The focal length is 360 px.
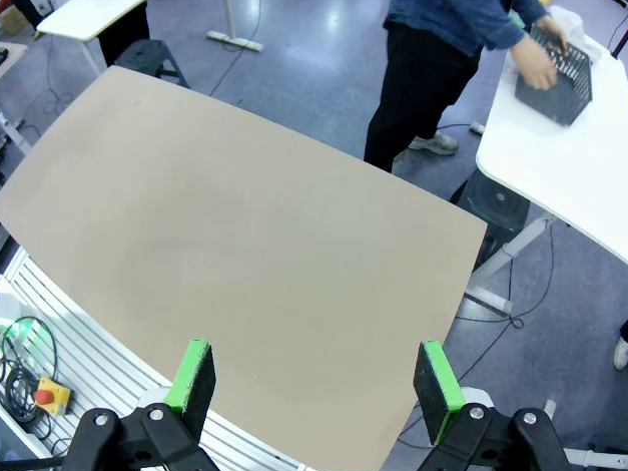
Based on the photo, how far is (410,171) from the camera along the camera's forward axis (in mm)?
1850

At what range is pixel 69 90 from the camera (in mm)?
2196

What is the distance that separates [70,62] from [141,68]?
1.478m

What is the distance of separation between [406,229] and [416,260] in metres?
0.067

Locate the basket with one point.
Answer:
(557,74)

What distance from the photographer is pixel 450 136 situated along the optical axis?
6.436 ft

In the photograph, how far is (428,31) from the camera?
33.04 inches

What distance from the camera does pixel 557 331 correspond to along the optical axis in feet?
4.836

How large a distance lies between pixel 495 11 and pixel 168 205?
867mm

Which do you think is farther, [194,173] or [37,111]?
[37,111]

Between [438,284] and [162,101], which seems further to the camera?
[162,101]

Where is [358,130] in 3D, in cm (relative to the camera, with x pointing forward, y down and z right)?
(196.5, -58.5, 24.5)

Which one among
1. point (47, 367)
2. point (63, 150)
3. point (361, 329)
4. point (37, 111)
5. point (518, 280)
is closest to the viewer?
point (361, 329)

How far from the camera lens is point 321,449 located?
551 millimetres

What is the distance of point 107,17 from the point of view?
112.9 cm

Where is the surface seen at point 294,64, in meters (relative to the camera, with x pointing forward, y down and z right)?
(2.207, -1.121, -0.126)

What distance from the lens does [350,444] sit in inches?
21.85

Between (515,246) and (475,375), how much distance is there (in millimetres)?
660
